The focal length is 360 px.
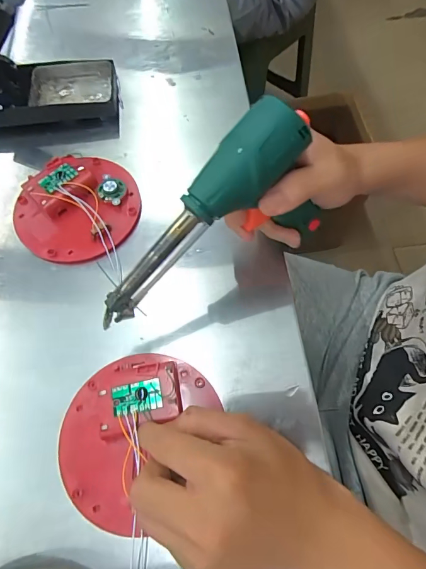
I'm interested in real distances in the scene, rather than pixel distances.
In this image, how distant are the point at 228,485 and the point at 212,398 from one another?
0.334ft

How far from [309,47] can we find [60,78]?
93.1 centimetres

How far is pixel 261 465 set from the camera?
0.651ft

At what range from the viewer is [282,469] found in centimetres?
20.4

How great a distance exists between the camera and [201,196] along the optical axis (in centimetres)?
22.4

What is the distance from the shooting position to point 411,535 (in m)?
0.32

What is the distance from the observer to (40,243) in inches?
13.49

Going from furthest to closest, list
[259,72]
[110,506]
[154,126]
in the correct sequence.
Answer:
[259,72]
[154,126]
[110,506]

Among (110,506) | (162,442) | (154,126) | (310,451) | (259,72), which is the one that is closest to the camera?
(162,442)

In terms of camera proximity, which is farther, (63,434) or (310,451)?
(310,451)

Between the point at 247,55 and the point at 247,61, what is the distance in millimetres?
22

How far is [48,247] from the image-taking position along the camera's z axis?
0.34 meters

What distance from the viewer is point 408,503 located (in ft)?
1.07

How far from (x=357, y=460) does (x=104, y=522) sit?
24.6 centimetres

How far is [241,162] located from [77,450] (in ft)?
0.77

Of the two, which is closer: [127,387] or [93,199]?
[127,387]

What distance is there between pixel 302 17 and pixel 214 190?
38.05 inches

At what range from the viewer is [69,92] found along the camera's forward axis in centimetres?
42.9

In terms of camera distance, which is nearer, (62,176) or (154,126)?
(62,176)

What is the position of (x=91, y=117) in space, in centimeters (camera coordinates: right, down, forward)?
(-14.0, -19.2, 41.1)

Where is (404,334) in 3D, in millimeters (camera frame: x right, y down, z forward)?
(201, 53, 376)

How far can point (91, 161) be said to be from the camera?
0.38 m

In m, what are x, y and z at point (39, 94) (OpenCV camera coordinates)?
(-0.207, -0.225, 0.427)
